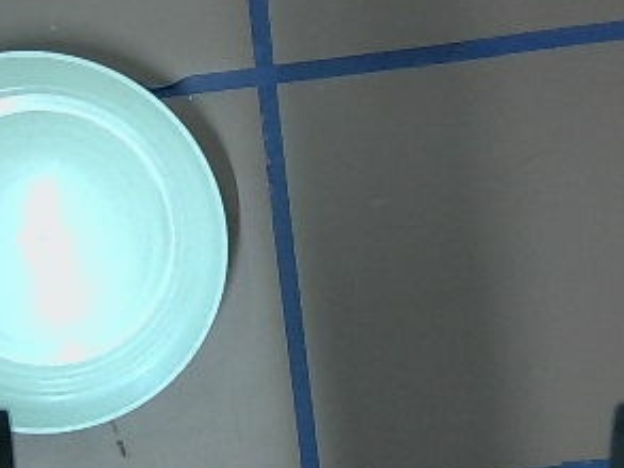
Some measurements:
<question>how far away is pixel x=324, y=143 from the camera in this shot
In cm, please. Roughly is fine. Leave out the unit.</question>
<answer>52</answer>
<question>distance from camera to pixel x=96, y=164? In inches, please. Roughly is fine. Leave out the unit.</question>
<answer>20</answer>
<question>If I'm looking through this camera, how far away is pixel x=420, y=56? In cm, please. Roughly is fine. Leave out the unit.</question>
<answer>51</answer>
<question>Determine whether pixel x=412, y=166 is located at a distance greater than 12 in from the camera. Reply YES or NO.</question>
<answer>YES.</answer>
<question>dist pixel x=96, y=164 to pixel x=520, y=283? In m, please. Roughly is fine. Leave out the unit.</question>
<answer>0.23</answer>
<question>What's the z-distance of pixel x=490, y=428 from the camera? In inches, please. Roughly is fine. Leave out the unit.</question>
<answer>22</answer>
